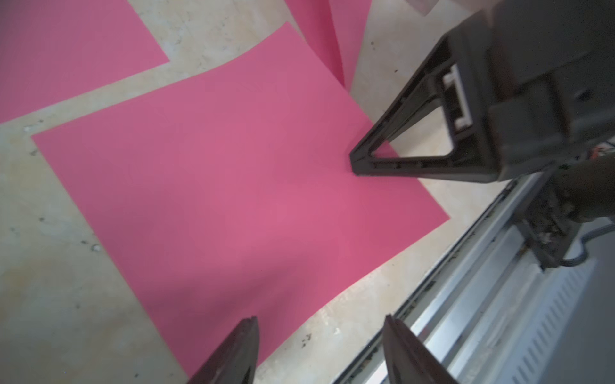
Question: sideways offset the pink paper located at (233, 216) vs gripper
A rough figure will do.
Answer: Left by 5 centimeters.

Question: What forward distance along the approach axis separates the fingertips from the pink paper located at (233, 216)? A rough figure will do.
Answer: Around 6 centimeters.

